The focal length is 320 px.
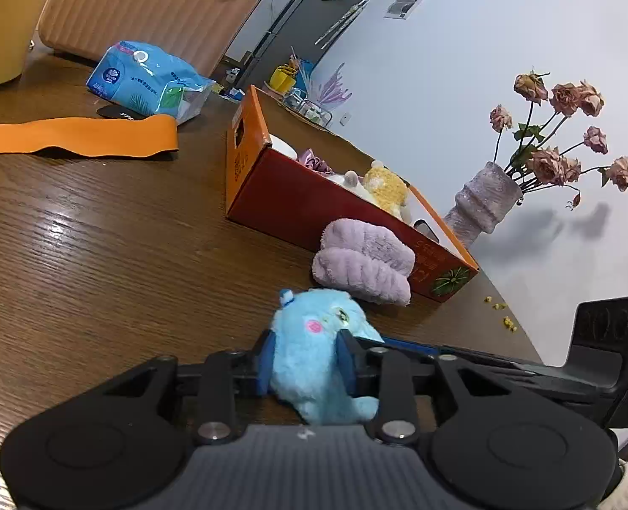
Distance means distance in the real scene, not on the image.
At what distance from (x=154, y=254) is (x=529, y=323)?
2.903 feet

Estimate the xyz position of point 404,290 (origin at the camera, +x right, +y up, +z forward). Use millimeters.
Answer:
(82, -32, 276)

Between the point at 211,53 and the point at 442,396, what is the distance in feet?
1.496

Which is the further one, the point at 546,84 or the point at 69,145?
the point at 546,84

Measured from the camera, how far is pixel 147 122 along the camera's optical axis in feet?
0.848

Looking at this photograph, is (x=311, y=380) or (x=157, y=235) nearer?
(x=311, y=380)

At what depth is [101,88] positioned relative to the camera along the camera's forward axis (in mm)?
253

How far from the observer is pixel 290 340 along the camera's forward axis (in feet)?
0.485

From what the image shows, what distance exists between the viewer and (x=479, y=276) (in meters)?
0.740

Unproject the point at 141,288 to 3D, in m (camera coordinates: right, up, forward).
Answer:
(-0.092, -0.018, 0.152)

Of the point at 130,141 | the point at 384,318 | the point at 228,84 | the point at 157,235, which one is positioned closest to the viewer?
the point at 157,235

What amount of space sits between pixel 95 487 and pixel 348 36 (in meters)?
2.979

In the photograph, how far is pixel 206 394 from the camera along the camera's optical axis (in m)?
0.072

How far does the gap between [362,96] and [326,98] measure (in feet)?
1.601

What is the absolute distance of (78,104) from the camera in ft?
0.743

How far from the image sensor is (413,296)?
0.364 m

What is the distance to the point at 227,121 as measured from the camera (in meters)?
0.425
